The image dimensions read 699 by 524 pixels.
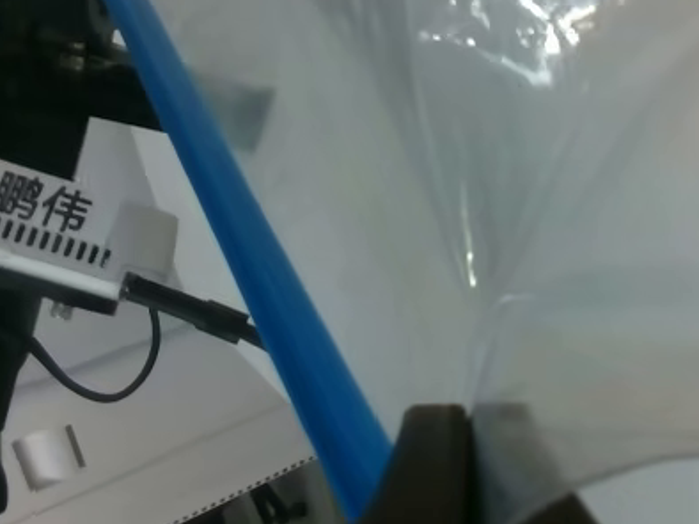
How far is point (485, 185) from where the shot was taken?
0.306 meters

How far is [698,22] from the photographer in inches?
8.38

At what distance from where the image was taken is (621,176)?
0.252 meters

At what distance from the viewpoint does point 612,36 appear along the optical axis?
9.35 inches

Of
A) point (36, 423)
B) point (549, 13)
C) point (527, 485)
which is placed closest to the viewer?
point (527, 485)

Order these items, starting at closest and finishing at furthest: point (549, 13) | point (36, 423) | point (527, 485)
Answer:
point (527, 485), point (549, 13), point (36, 423)

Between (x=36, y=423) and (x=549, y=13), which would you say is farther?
(x=36, y=423)

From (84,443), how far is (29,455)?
0.182 feet

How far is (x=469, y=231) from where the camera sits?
322mm

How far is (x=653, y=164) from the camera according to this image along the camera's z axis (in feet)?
0.790

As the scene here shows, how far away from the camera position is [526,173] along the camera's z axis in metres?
0.286

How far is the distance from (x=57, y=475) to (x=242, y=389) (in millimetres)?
213

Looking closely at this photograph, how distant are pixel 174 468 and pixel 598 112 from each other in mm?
1065

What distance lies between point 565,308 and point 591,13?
8.4 centimetres

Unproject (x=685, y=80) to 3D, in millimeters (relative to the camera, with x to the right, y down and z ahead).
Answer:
(71, -38, 222)

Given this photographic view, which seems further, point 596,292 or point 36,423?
point 36,423

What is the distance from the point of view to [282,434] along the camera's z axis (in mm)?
1283

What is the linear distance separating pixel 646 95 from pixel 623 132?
0.045 feet

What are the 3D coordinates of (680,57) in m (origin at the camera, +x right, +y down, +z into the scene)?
(0.070, -0.043, 0.221)

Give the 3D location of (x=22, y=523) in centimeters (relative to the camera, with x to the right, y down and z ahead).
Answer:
(-35.1, 28.0, 121.1)

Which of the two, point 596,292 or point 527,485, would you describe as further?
point 596,292

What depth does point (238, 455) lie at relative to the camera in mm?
1276
